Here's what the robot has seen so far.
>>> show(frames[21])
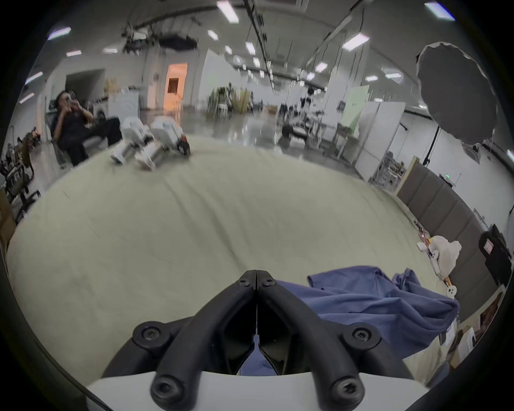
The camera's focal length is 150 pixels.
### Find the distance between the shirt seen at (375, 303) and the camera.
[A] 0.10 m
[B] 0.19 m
B

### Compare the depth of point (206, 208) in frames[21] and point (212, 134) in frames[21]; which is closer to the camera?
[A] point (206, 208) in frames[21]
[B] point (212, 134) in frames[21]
A

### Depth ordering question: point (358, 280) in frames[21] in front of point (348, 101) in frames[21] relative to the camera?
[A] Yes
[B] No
A

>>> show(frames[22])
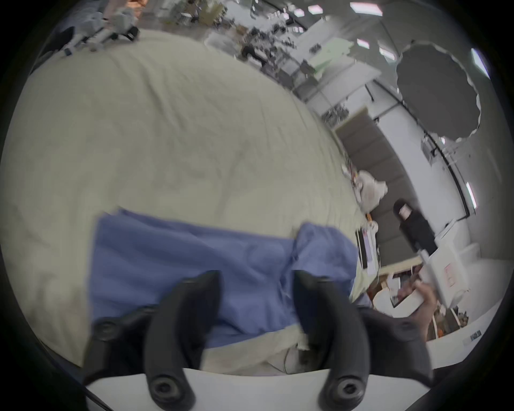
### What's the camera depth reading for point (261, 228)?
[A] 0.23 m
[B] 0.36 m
A

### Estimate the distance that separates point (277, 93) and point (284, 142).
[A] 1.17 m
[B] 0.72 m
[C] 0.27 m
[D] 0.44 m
D

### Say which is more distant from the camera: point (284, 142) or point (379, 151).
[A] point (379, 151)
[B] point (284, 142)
A

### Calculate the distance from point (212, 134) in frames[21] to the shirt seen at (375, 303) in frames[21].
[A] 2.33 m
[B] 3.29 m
B

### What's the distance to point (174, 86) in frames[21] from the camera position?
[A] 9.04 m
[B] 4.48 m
B

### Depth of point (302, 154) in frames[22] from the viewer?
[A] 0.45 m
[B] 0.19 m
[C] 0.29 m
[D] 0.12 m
A

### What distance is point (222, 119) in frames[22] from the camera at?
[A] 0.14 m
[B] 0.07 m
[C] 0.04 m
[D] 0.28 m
D

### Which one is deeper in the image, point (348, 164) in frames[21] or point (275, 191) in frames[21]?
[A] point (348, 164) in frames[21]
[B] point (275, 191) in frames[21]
A

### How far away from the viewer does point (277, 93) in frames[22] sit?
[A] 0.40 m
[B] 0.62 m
B

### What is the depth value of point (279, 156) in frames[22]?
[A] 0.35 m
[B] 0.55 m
A

